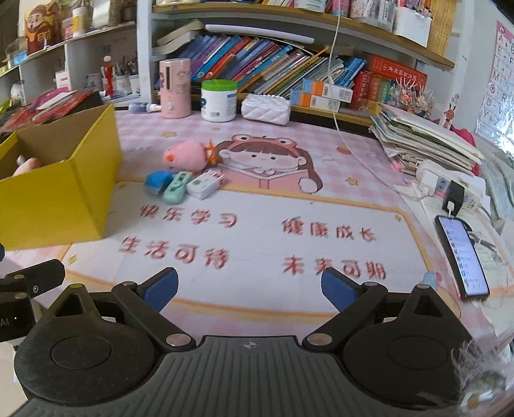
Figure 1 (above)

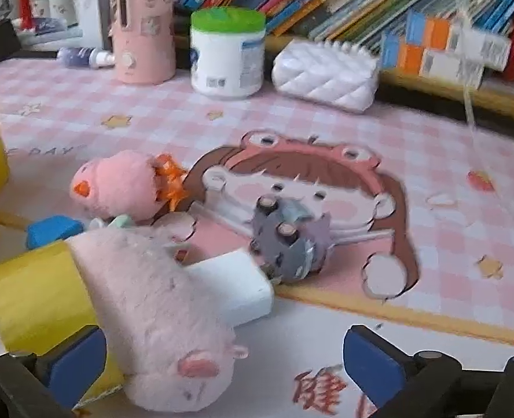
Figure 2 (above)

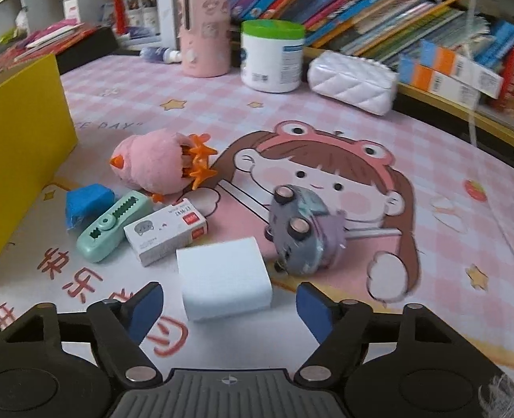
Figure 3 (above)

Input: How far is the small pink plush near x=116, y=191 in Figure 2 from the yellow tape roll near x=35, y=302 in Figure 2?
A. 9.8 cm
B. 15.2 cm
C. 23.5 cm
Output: B
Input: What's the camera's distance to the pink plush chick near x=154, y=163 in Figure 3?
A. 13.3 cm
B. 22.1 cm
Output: B
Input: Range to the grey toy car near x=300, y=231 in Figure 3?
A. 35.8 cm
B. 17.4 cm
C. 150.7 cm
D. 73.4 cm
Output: B
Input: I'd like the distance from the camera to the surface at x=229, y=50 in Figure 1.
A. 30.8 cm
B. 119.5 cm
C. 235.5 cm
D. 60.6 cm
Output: D
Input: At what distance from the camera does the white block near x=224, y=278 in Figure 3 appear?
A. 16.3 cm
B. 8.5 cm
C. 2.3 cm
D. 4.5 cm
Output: A
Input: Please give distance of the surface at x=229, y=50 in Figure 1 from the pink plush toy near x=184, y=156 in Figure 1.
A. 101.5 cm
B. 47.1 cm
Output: B
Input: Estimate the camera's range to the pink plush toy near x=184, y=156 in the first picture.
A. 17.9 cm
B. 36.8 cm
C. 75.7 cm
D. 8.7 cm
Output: B
